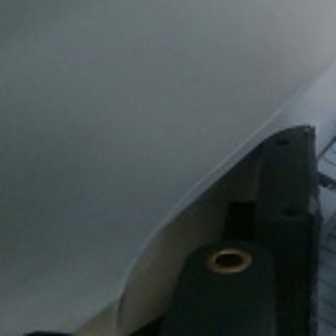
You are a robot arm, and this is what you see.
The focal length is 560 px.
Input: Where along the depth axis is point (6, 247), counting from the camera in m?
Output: 0.066
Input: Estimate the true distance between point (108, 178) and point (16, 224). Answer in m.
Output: 0.012
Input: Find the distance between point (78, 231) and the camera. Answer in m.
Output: 0.073
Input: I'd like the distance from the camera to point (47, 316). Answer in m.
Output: 0.079
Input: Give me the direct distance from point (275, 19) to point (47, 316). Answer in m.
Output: 0.050
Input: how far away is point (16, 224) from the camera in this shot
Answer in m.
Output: 0.066
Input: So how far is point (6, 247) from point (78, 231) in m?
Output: 0.009
